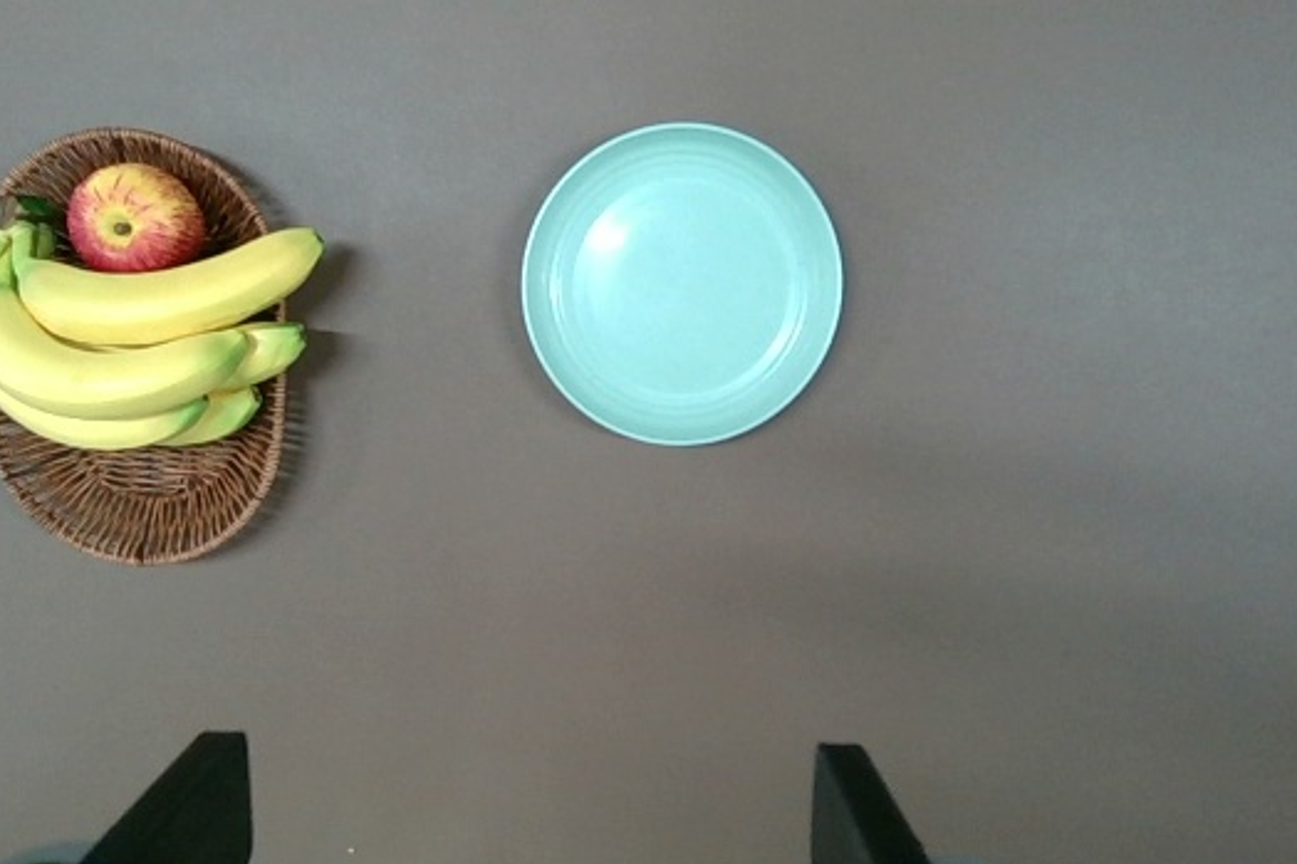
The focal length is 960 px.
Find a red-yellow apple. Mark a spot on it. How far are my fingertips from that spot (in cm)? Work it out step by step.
Where the fingertips would meet: at (531, 796), depth ≈ 16.4 cm
Red-yellow apple: at (134, 219), depth ≈ 56.0 cm
Forward = object depth − fingertip depth = 56.0 − 16.4 = 39.6 cm
Right of the fingertips ≈ -25.8 cm
Down from the fingertips ≈ -18.8 cm
Total distance = √(forward² + right² + down²) = √(39.6² + (-25.8)² + (-18.8)²) = 50.9 cm
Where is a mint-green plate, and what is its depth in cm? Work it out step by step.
Location: (679, 256)
Edges: (523, 284), (842, 284)
Size in the image = 842 − 523 = 319 px
Actual size ≈ 19.8 cm
Depth = focal length × actual size ÷ size in the image = 960 × 19.8 ÷ 319 = 59.6 cm
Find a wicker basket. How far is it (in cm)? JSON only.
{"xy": [147, 503], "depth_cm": 65.4}
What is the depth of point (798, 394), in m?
0.63
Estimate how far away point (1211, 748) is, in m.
0.65
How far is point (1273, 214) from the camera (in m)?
0.59
